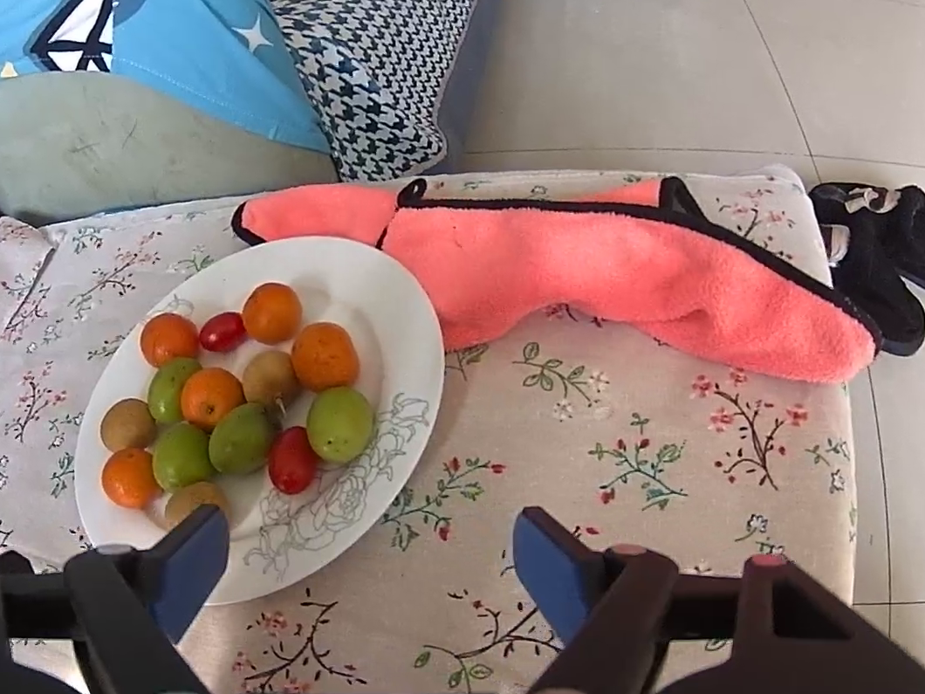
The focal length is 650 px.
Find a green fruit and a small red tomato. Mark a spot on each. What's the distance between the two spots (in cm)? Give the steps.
Green fruit: pixel (340, 422), depth ~ 26.5 cm
Small red tomato: pixel (291, 462), depth ~ 27.2 cm
Gap in the image plane ~ 2.7 cm
Depth gap = 27.2 - 26.5 = 0.7 cm
Straight-line distance = sqrt(gap in the image plane**2 + depth gap**2) = sqrt(2.7**2 + 0.7**2) = 2.8 cm
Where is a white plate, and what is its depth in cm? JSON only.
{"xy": [350, 285], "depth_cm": 33.4}
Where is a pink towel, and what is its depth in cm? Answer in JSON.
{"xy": [636, 252], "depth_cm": 25.7}
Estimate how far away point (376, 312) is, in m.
0.32
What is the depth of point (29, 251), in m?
0.48
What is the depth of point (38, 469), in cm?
35.3
